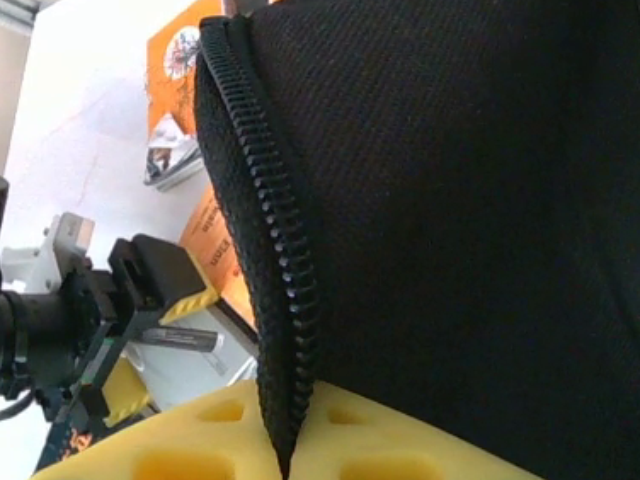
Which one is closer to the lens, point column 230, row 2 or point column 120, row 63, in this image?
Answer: Point column 230, row 2
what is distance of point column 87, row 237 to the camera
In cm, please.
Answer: Approximately 46.7 cm
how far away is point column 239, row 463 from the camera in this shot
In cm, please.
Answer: Approximately 7.2 cm
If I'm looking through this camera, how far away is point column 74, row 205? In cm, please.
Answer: Approximately 65.4 cm
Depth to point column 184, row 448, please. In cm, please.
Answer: Approximately 7.3 cm
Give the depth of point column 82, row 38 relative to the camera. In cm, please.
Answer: Approximately 72.0 cm
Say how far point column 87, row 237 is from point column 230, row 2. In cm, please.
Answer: Approximately 22.8 cm
